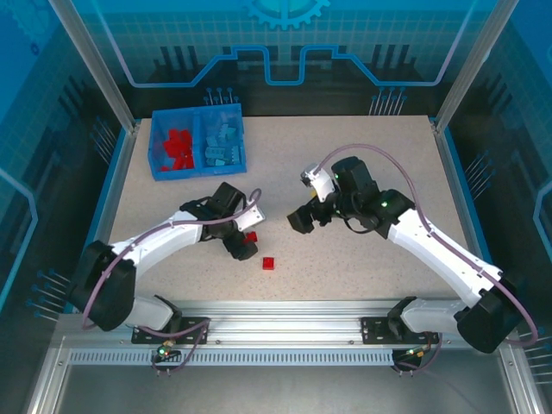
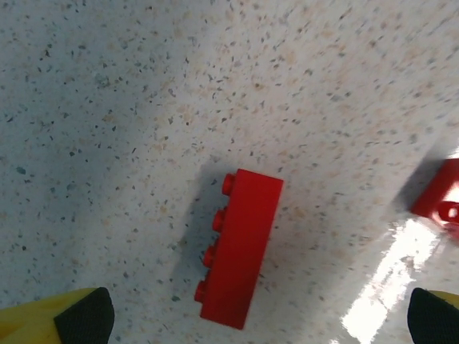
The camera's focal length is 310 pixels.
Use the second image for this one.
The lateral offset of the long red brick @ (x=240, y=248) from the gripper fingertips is 0.9 centimeters left.
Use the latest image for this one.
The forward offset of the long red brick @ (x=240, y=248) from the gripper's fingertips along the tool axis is 3.8 centimeters.
